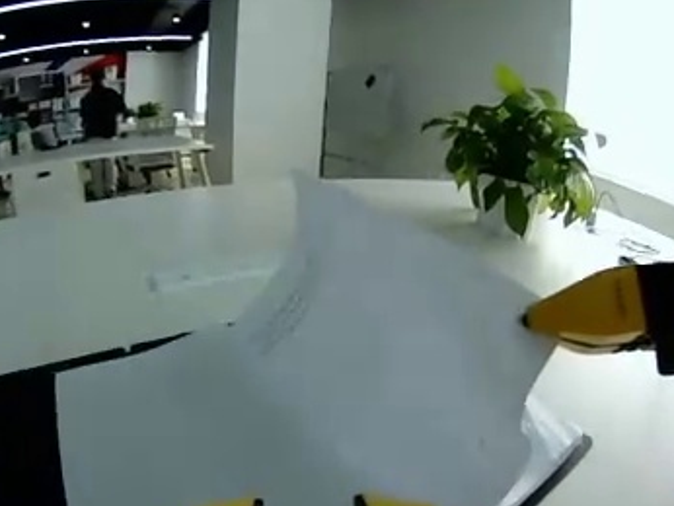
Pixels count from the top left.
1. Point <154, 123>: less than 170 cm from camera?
No
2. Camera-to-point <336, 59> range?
376 cm
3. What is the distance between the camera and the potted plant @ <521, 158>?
76 cm
